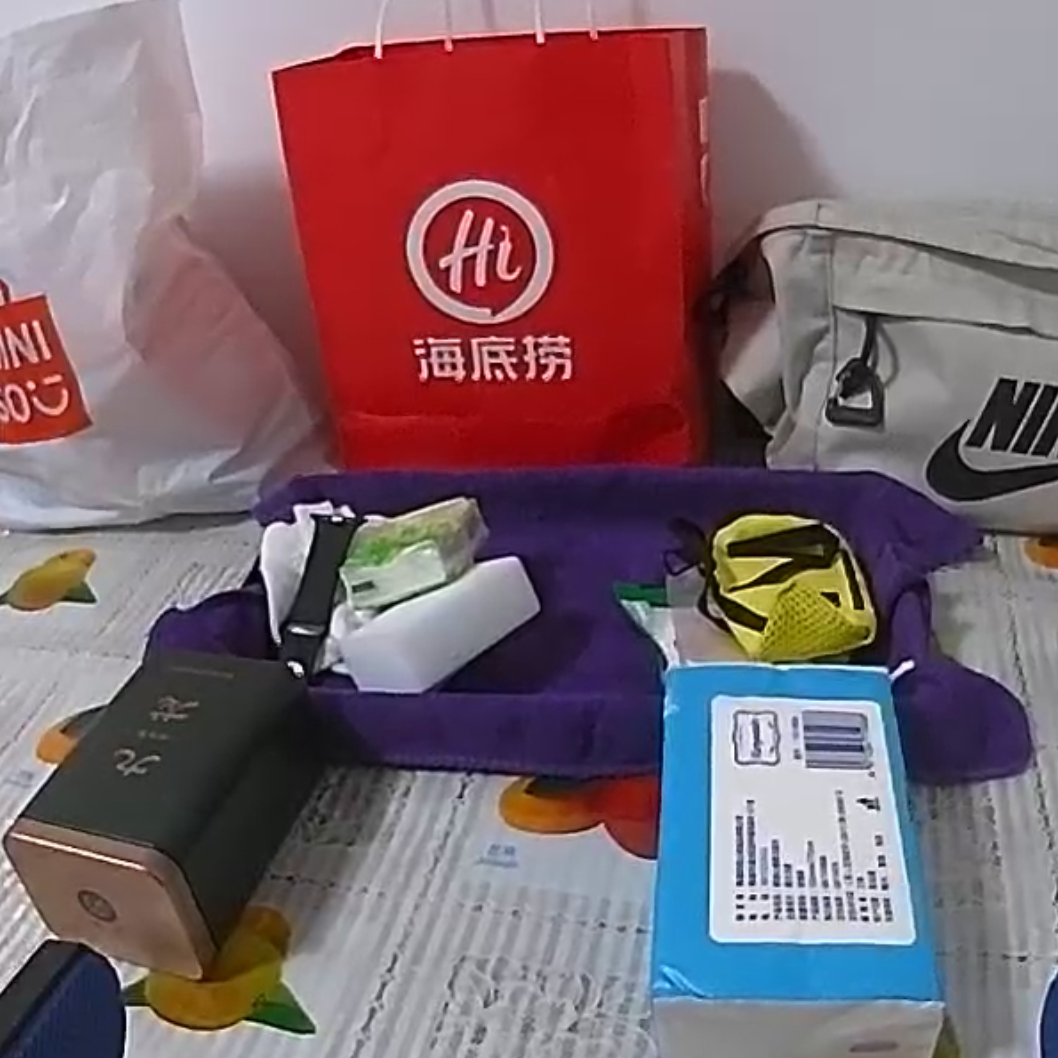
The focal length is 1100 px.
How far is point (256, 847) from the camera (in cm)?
41.0
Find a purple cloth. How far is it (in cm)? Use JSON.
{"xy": [527, 703], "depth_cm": 44.8}
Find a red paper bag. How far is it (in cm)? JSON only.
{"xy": [496, 198], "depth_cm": 56.3}
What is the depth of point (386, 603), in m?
0.514
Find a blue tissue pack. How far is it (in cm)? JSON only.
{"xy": [793, 943], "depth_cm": 31.6}
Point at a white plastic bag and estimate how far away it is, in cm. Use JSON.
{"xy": [112, 381], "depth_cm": 57.5}
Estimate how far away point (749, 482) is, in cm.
60.1
